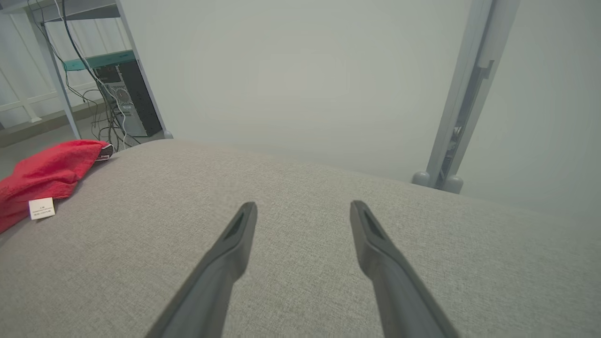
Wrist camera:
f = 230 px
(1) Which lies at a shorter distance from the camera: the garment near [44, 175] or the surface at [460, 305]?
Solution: surface at [460, 305]
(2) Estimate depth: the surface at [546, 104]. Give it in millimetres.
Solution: 423
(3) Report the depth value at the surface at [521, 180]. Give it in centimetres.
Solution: 51
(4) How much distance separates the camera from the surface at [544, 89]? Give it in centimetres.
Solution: 41
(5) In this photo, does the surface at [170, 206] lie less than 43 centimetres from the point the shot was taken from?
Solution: yes
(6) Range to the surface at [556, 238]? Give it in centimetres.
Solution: 24
